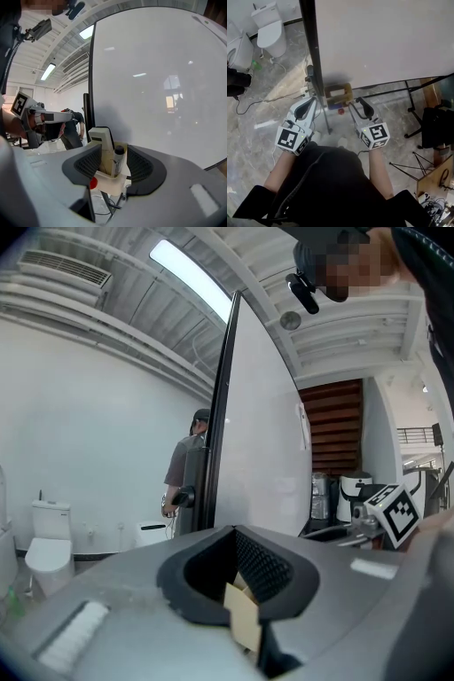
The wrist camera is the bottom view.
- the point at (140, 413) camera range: 1.712 m
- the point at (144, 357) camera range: 1.600 m
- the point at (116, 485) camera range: 1.392 m
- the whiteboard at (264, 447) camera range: 0.289 m
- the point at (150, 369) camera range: 1.805 m
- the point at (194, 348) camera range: 1.732 m
